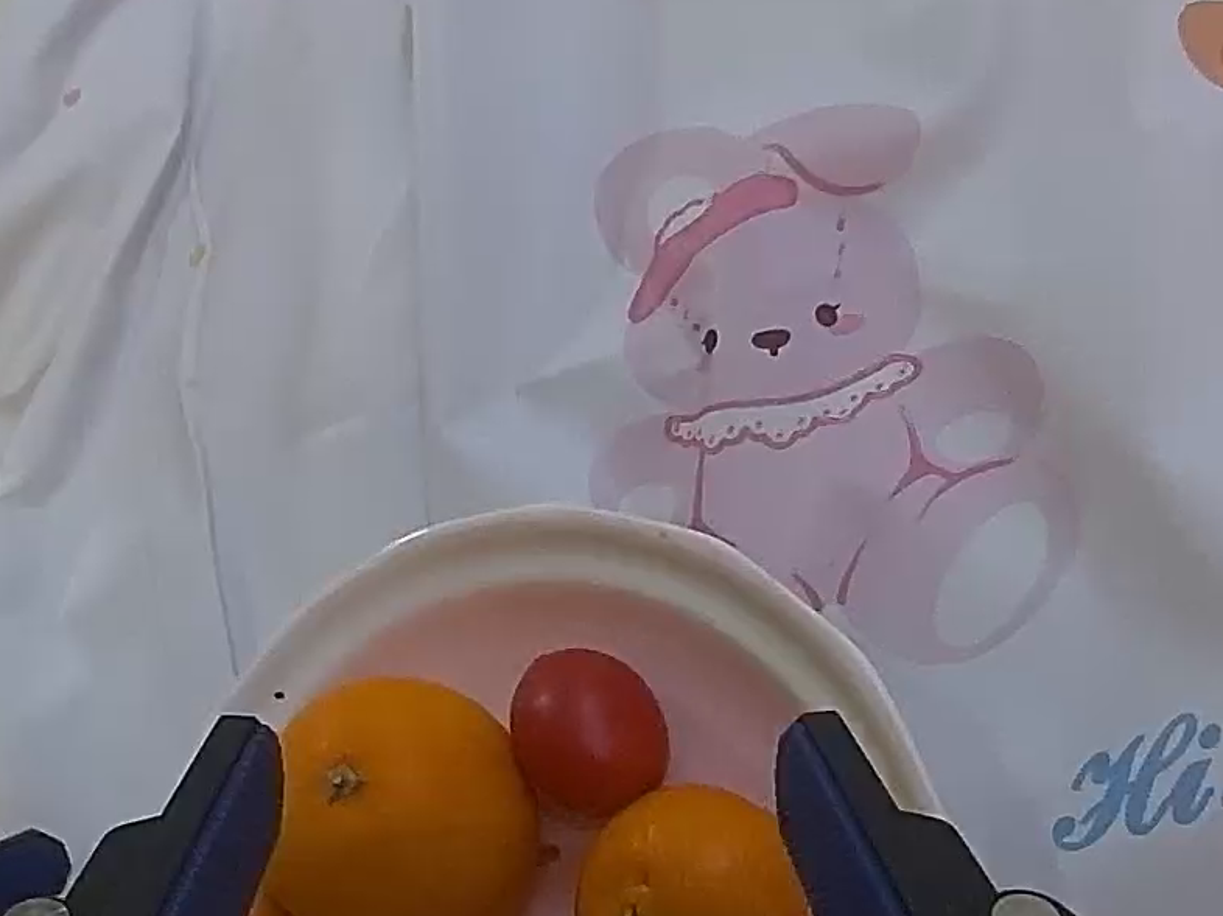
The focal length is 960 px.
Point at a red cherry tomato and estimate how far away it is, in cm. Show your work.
Position in the image: (585, 719)
Opposite edges: (519, 769), (649, 691)
Size in pixels = sqrt((649 - 519)**2 + (769 - 691)**2) = 152 px
True size ~ 3.1 cm
Distance = focal length * true size / size in pixels = 960 * 3.1 / 152 = 19.6 cm
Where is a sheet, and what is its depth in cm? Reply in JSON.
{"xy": [1088, 73], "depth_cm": 18.1}
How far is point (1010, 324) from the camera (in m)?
0.178
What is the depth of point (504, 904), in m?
0.186
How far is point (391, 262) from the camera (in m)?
0.284
